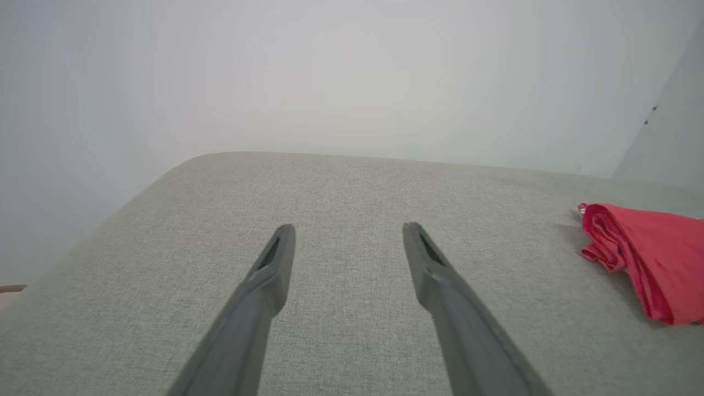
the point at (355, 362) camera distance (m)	0.198
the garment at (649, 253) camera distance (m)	0.241
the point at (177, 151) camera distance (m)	0.696
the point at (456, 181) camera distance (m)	0.425
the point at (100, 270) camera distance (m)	0.265
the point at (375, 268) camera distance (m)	0.264
